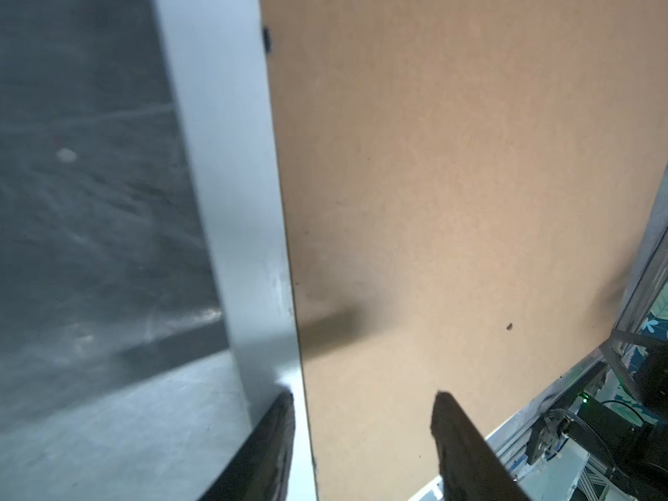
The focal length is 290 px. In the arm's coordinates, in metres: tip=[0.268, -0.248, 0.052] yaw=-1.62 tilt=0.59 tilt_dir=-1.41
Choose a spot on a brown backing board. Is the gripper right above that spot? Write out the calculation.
Brown backing board: at (462, 164)
Going straight down, the gripper lands at: (333, 368)
Offset right in the picture ≈ 0.058 m
Offset up in the picture ≈ 0.070 m
Picture right, in the arm's axes = (cos(yaw), sin(yaw)) = (cos(-1.62), sin(-1.62)) = (-0.049, -0.999)
Picture up, in the arm's axes = (-sin(yaw), cos(yaw)) = (0.999, -0.049)
Move = offset right × picture right + offset up × picture up = 0.058 × (-0.049, -0.999) + 0.070 × (0.999, -0.049) = (0.067, -0.061) m
Target = tip + move = (0.268, -0.248) + (0.067, -0.061) = (0.335, -0.309) m
Length of the move = √(0.067² + (-0.061)²) = 0.091 m
Lined up (within 0.02 m)? 0.091 ≥ 0.02, so no
